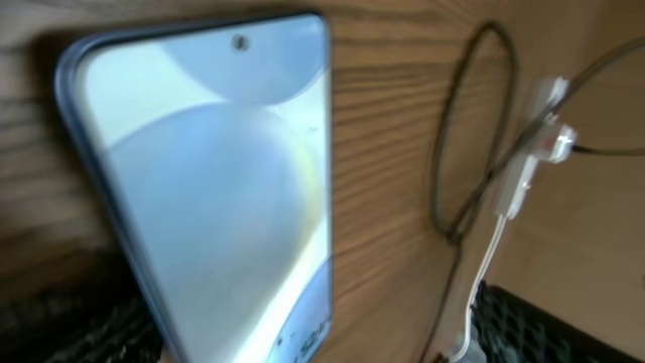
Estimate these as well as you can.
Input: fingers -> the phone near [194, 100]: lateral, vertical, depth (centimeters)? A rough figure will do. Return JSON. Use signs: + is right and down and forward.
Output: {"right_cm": -3, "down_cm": -6, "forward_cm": 0}
